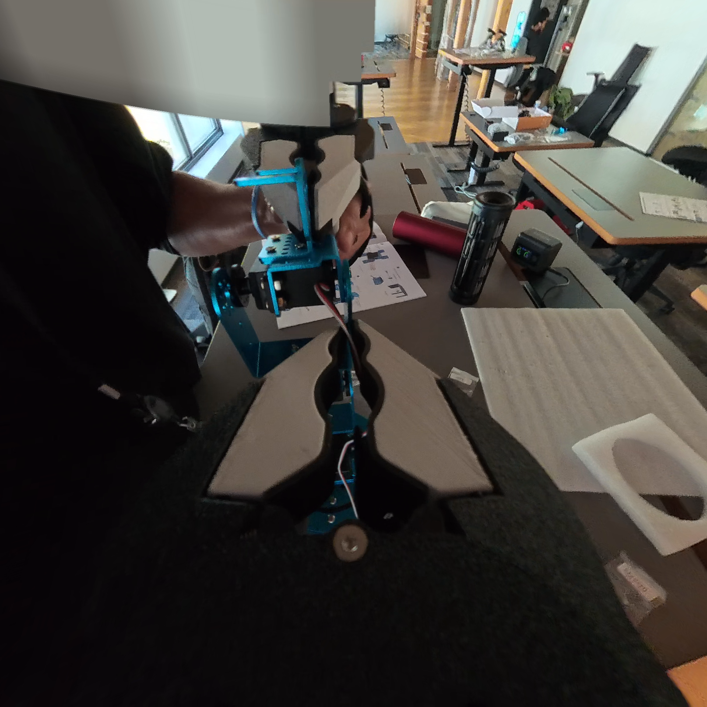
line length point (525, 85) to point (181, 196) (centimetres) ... 671.9
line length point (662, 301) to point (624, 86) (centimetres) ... 178.9
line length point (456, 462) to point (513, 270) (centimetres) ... 66.5
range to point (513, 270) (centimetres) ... 62.2
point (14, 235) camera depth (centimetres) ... 18.3
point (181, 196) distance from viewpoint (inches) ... 13.6
